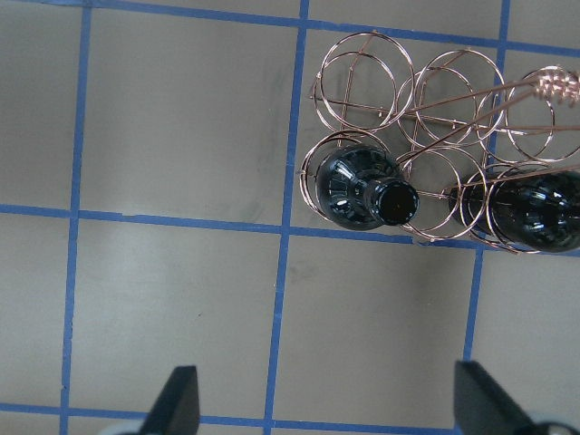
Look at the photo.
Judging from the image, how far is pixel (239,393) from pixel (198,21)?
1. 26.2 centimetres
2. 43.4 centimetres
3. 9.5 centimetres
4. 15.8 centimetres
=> 2
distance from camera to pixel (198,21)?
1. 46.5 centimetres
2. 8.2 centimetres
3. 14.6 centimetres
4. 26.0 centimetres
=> 1
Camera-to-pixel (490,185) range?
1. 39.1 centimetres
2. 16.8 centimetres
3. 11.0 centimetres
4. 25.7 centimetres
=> 1
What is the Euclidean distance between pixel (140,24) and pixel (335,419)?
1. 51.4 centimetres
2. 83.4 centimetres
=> 1
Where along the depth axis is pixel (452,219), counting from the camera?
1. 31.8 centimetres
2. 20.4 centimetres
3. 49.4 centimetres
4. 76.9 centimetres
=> 3
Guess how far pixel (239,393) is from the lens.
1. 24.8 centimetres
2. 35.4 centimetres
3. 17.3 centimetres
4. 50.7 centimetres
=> 4
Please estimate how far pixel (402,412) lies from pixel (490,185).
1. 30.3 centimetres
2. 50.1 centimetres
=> 1
